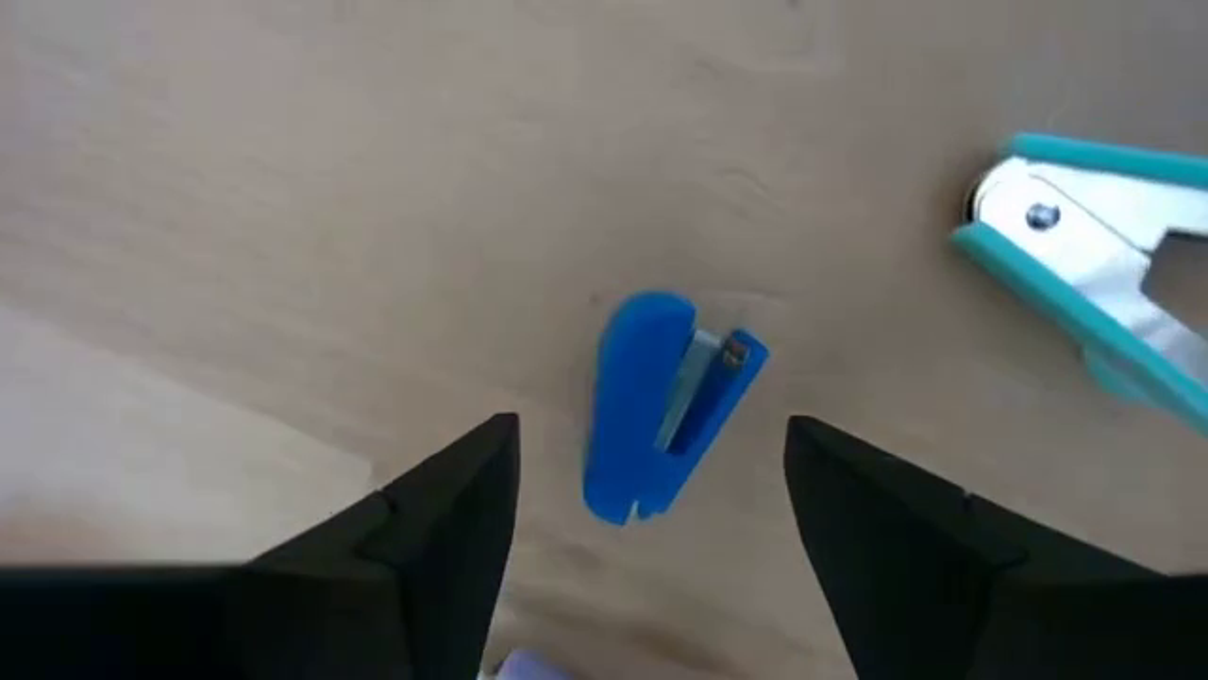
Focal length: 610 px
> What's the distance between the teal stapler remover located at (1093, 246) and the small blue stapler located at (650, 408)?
About 75 mm.
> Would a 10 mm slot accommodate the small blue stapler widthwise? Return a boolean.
False
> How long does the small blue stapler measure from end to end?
About 35 mm.
